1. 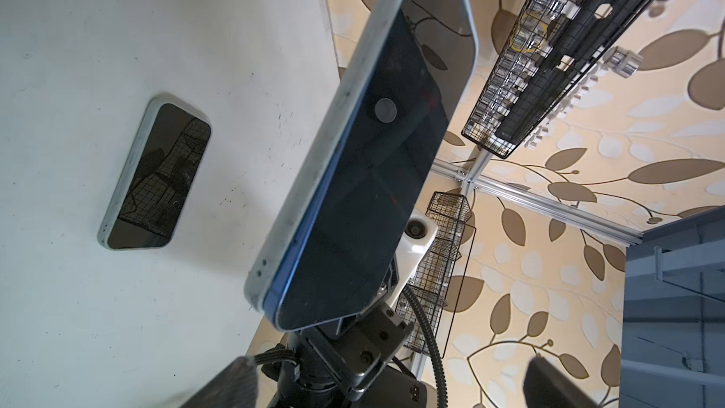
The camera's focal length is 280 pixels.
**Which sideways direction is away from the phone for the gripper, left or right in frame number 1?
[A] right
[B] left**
A

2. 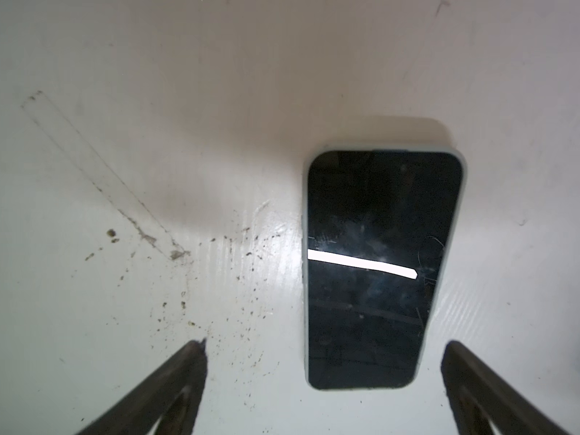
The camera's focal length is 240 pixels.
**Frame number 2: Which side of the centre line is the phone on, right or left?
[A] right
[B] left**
A

